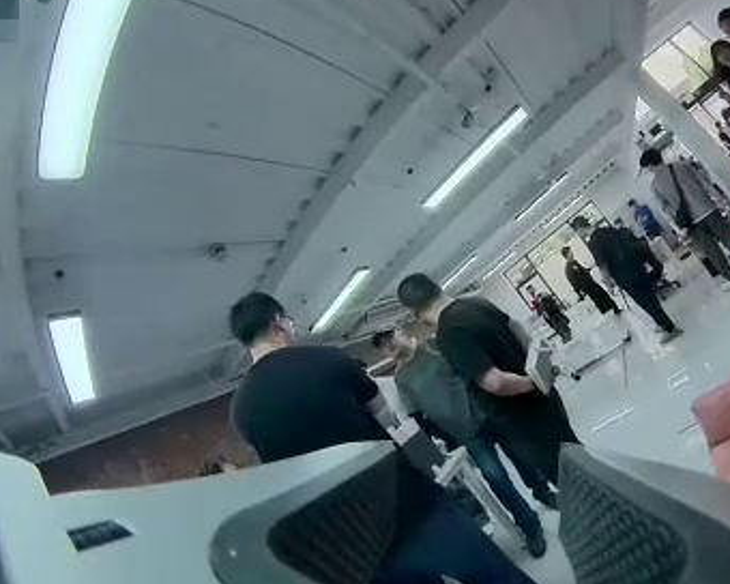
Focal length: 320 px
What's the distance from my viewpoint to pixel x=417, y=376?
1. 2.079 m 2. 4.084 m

1. 2.079 m

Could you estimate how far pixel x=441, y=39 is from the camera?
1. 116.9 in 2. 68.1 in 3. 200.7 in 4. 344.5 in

2. 68.1 in

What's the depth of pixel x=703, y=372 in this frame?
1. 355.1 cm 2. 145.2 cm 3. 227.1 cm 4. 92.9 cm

2. 145.2 cm

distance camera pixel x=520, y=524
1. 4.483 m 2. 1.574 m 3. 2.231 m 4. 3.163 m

2. 1.574 m

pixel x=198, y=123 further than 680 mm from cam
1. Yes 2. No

1. Yes

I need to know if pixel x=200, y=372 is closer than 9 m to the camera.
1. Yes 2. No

1. Yes

